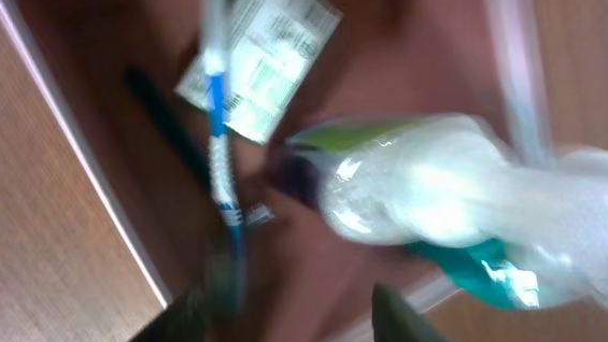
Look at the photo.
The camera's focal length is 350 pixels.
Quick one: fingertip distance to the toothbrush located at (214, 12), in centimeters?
16.4
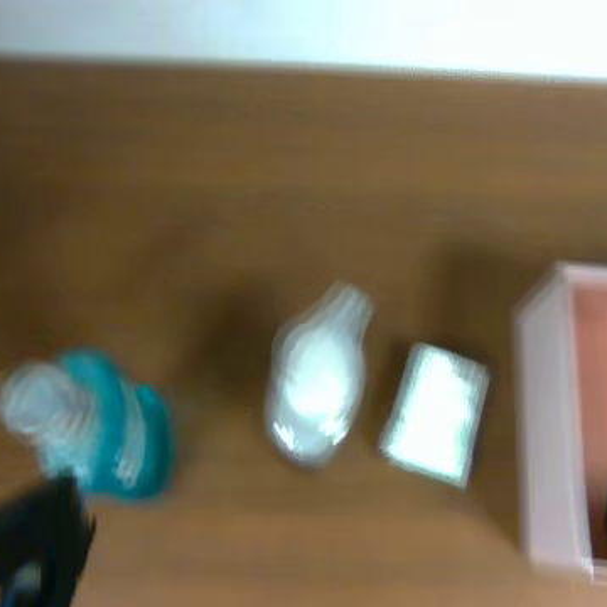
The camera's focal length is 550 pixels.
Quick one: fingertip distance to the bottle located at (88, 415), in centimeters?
23.8
